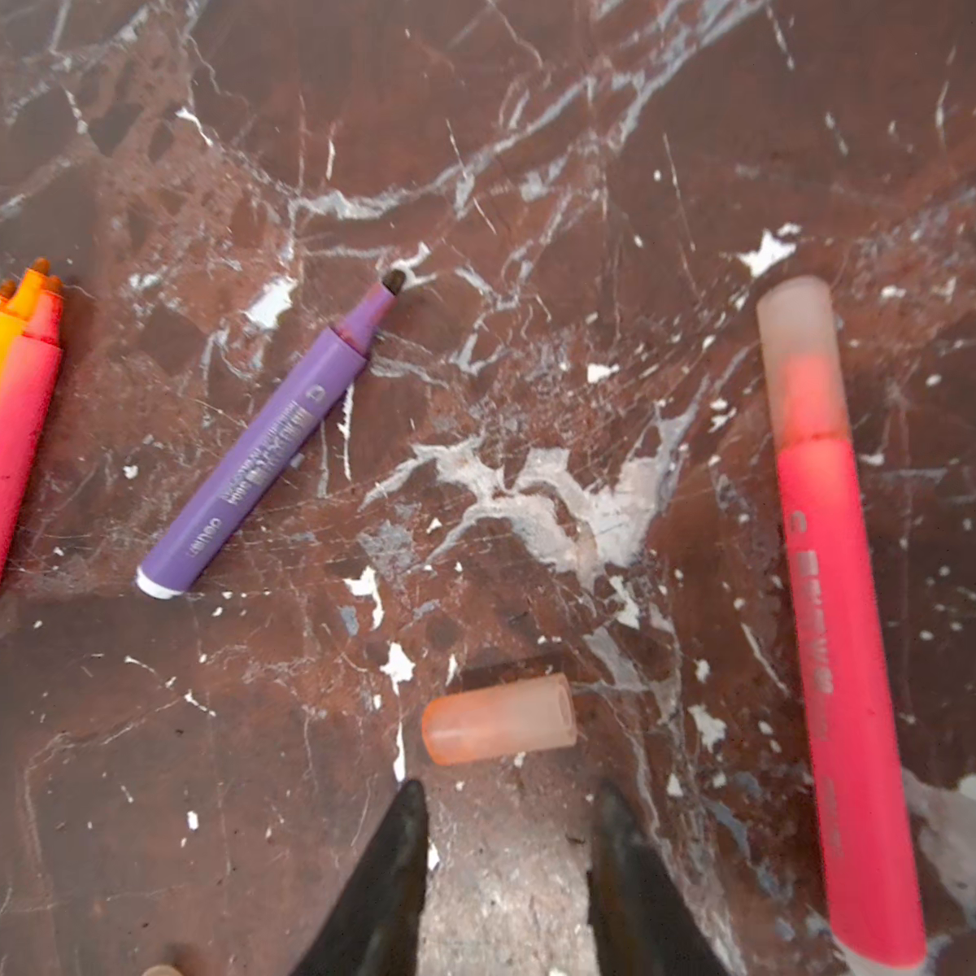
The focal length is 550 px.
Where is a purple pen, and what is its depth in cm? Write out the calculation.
Position in the image: (334, 360)
Opposite edges: (148, 593), (404, 273)
Apparent size = sqrt((404 - 148)^2 + (593 - 273)^2) = 410 px
True size: about 12.3 cm
Depth = focal length * true size / apparent size = 550 * 12.3 / 410 = 16.5 cm
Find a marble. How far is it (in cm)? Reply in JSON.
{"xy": [84, 777], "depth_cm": 18.6}
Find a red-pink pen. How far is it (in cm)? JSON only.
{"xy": [865, 835], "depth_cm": 10.5}
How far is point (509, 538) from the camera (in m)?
0.151
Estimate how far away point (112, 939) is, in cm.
17.2
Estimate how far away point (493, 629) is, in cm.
14.9
